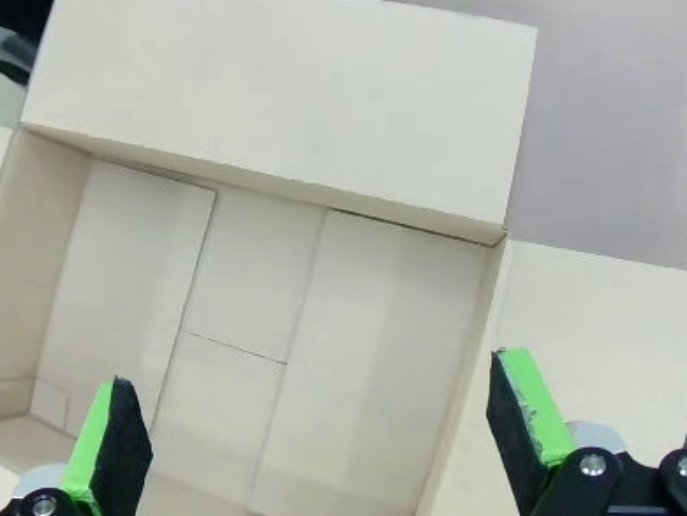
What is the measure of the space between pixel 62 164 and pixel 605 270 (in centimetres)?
40.8

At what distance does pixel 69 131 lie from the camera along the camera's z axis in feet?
1.344

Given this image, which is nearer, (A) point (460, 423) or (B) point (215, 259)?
(A) point (460, 423)

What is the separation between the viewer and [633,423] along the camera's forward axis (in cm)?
31.0

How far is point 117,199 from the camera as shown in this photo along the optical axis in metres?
0.508

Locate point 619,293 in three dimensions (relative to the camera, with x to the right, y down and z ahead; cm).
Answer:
(14.9, 2.1, 32.3)

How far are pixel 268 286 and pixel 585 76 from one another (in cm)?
29.3

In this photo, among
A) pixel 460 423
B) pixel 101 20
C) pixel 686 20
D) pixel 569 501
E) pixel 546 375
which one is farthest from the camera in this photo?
pixel 686 20

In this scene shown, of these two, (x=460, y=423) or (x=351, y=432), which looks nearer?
(x=460, y=423)

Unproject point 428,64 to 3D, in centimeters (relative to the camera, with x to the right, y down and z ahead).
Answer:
(5.2, -11.3, 36.3)

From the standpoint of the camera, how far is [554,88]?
45.9cm

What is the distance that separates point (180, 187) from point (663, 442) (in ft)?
1.284

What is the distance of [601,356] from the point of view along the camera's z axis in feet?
1.063

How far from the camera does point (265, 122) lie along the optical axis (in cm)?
38.0

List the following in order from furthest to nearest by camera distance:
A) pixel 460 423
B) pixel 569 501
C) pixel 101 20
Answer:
pixel 101 20 → pixel 460 423 → pixel 569 501

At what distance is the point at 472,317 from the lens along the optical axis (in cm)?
45.4

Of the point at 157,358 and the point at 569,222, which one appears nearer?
the point at 569,222

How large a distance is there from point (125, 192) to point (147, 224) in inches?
1.35

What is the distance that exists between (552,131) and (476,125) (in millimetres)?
131

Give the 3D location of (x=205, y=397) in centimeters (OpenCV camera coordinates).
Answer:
(-10.7, 11.1, 48.6)

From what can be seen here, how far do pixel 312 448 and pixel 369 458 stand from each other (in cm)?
4.3

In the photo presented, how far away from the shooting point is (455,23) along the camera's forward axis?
1.183ft

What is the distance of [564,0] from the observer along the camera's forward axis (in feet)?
1.507
